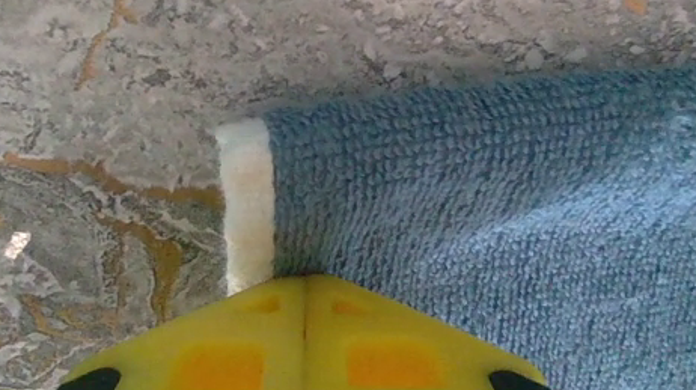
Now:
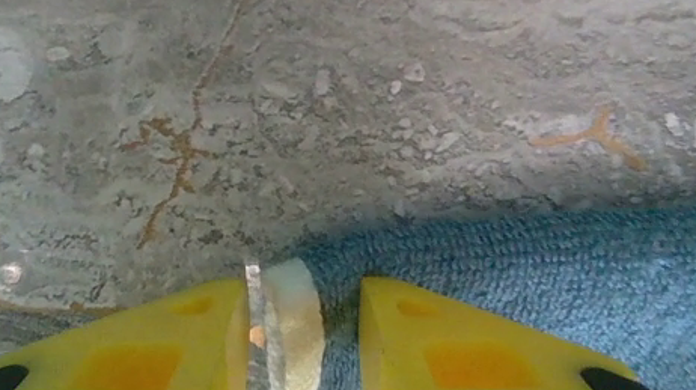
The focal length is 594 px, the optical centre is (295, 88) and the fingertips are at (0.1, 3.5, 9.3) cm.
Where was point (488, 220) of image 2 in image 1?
[479, 81]
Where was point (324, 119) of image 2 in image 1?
out of view
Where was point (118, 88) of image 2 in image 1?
out of view
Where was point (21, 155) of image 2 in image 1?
out of view
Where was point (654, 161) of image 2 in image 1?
[657, 4]
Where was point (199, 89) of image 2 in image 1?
out of view
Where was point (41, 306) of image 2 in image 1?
out of view
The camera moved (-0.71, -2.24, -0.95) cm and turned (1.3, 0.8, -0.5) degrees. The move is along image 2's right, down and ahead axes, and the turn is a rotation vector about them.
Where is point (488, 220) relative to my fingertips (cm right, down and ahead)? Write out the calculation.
Same point in image 1: (479, 81)
Lens distortion: small
Without the rotation = (479, 81) rotated by (-1.3, -0.8, 0.5) degrees = (470, 96)
Shift in y = 96 - 220 = -124 px
Pixels from centre = 96 - 88 = 8 px
Depth = (focal length · move down - pixels from centre · move ahead) / shift = (594 · (-2.24) - 8 · (-0.95)) / (-124) = (-1330.56 - (-7.6)) / (-124) = -1322.96 / (-124) = 10.7 cm
Right of the camera = (x - centre x) · depth / focal length = (488 - 295) · 10.7 / 594 = 3.5 cm
Down from the camera = (y - centre y) · depth / focal length = (220 - 88) · 10.7 / 594 = 2.4 cm
Offset = (right, down, depth) - fingertips = (3.5, 2.4, 10.7) - (0.1, 3.5, 9.3) = (3.4, -1.1, 1.4) cm
Is that point where the fingertips would close? no
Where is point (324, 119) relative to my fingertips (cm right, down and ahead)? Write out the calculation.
Same point in image 1: out of view, so can't triangulate
Depth by eye ≈ 8.7 cm
Right of the camera = (x - centre x) · depth / focal length = (324 - 295) · 8.7 / 594 = 0.4 cm
Down from the camera = (y - centre y) · depth / focal length = (119 - 88) · 8.7 / 594 = 0.5 cm
Offset = (right, down, depth) - fingertips = (0.4, 0.5, 8.7) - (0.1, 3.5, 9.3) = (0.3, -3.0, -0.6) cm
Is that point where the fingertips would close? no
